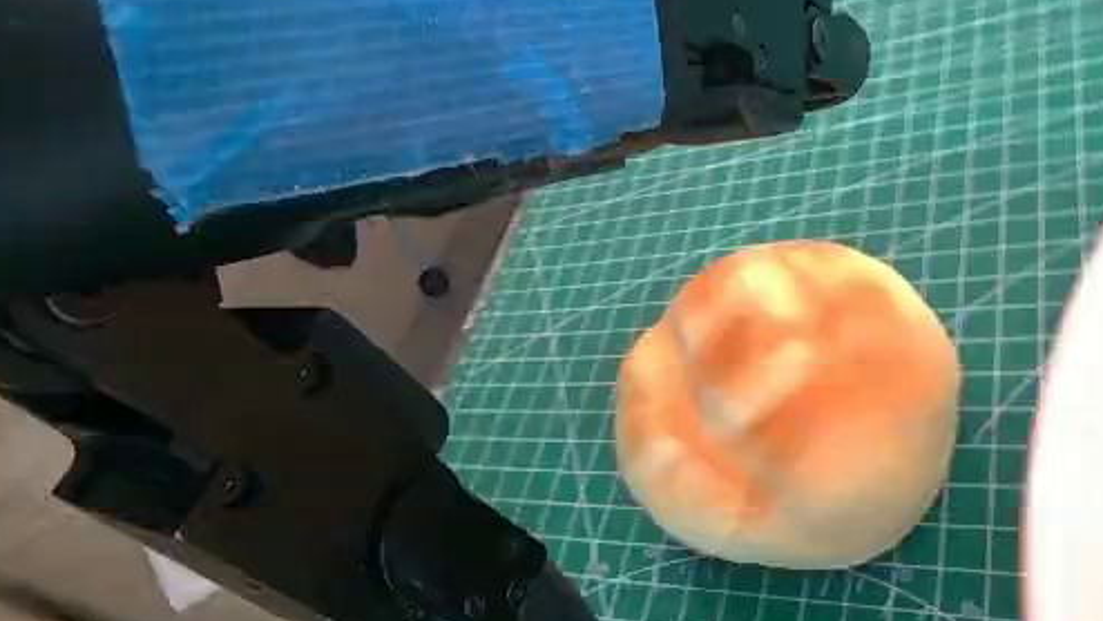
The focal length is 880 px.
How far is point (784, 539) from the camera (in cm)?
17.5
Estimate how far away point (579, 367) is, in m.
0.27
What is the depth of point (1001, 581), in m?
0.18
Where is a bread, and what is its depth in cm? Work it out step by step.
Pixel: (789, 403)
Edges: (617, 405), (956, 405)
Apparent span = 956 − 617 = 339 px
True span ≈ 7.2 cm
Depth = focal length × true span / apparent span = 880 × 7.2 / 339 = 18.7 cm
